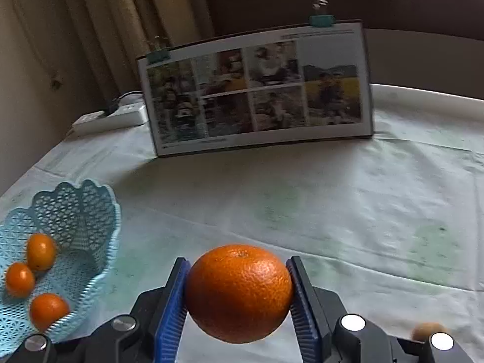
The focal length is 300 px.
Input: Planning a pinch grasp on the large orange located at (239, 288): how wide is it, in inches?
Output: Roughly 1.5 inches
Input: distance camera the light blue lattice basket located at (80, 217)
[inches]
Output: Roughly 12.4 inches
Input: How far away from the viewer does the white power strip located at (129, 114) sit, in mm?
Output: Roughly 529 millimeters
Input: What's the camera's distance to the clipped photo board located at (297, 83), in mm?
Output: Roughly 344 millimeters
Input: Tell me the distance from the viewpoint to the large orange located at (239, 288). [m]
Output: Roughly 0.093 meters
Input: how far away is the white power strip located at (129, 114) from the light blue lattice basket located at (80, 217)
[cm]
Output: Roughly 27.4 centimeters
